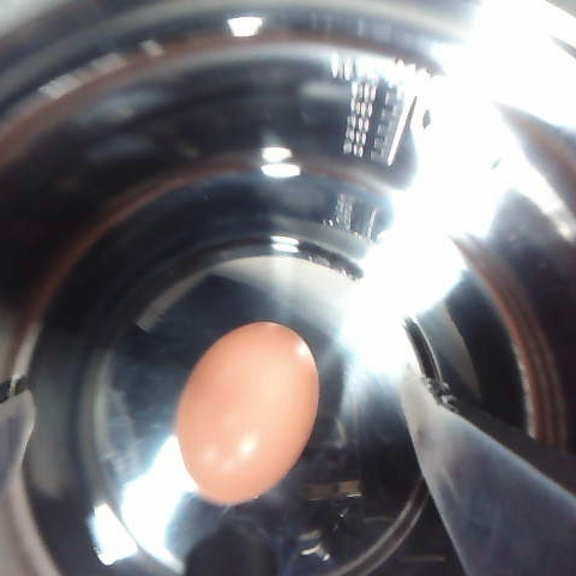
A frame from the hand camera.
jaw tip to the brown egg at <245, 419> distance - 26 millimetres
